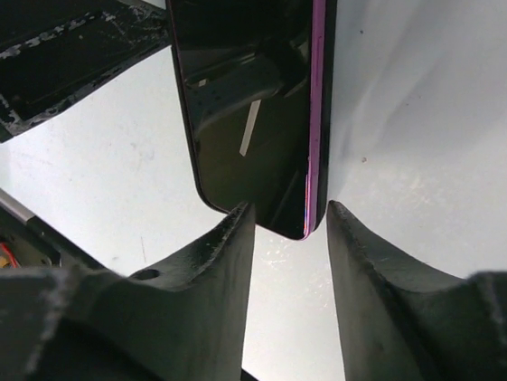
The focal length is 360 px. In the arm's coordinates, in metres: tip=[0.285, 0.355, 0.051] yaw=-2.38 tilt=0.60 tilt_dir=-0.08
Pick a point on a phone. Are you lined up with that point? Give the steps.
Phone: at (251, 12)
Where the gripper would land, going straight down: (306, 183)
Offset right in the picture ≈ -0.026 m
Offset up in the picture ≈ 0.074 m
Picture right, in the arm's axes = (cos(yaw), sin(yaw)) = (cos(-2.38), sin(-2.38)) = (-0.724, -0.690)
Picture up, in the arm's axes = (-sin(yaw), cos(yaw)) = (0.690, -0.724)
Move = offset right * picture right + offset up * picture up = -0.026 * (-0.724, -0.690) + 0.074 * (0.690, -0.724) = (0.070, -0.036) m
New position = tip + move = (0.285, 0.355) + (0.070, -0.036) = (0.355, 0.319) m
Distance to move = sqrt(0.070^2 + (-0.036)^2) = 0.079 m
Lined up (within 0.02 m)? 0.079 >= 0.02, so no
